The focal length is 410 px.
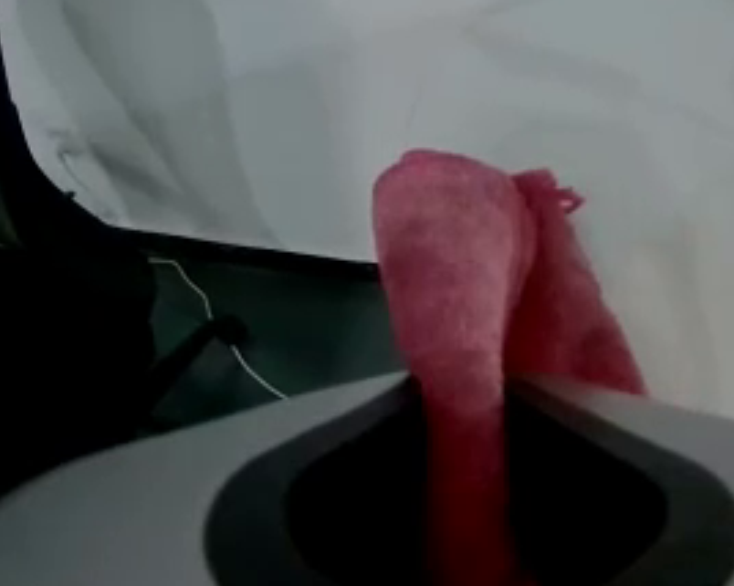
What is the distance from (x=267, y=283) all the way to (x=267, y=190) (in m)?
0.329

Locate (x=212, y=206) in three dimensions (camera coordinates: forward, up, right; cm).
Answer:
(95.9, 18.8, -36.7)

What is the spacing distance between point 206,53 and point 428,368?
69.9 centimetres

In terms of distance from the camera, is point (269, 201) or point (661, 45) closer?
point (661, 45)

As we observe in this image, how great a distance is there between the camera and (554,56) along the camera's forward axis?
0.765 feet

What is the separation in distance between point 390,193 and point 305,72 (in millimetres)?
564

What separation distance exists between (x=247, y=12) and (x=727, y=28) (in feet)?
2.033

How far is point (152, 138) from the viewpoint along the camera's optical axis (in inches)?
32.13

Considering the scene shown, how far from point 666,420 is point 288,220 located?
2.963 feet

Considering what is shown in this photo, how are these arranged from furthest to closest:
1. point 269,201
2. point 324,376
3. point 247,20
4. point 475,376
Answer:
point 324,376 → point 269,201 → point 247,20 → point 475,376

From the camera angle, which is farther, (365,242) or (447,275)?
(365,242)

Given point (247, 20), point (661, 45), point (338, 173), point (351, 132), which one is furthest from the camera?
point (338, 173)

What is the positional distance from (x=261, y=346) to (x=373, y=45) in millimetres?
773

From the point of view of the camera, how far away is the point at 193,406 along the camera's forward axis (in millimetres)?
1059

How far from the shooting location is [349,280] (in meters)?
1.064

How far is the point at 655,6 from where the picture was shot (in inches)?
10.27

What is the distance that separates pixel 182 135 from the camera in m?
0.784

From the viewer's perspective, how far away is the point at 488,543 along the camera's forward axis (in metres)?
0.096

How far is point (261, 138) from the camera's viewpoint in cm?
73.2

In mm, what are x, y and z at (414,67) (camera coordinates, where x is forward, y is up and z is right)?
(526, 320, 60)

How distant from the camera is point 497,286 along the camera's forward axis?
0.108 meters

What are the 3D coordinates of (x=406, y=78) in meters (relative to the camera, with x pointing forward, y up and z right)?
(0.544, 0.311, 0.050)

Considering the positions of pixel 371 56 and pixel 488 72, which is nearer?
pixel 488 72
